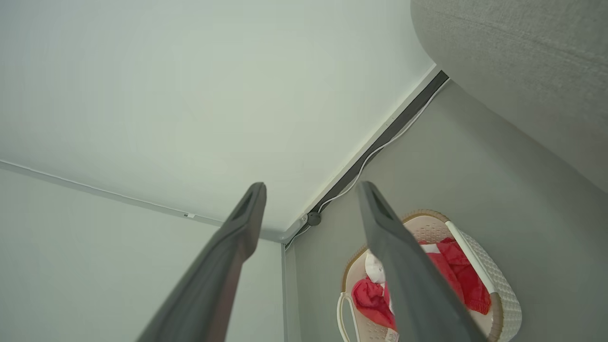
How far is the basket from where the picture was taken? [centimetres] It's about 26.0 centimetres away.
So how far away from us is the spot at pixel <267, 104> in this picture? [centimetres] Roughly 58.8 centimetres.
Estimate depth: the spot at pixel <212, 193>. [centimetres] 77.1 centimetres.
